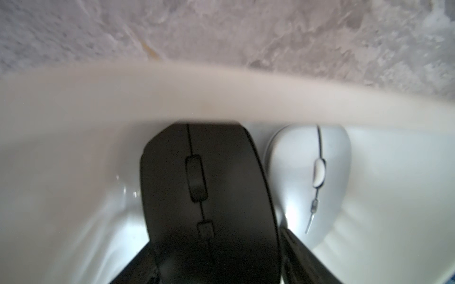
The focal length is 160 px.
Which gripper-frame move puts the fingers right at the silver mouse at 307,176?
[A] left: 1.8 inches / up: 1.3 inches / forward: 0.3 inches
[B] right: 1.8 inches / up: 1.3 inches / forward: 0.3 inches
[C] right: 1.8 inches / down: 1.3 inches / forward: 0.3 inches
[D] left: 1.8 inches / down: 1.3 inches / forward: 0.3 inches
[B]
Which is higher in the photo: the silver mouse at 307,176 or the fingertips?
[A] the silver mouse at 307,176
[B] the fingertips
[A]
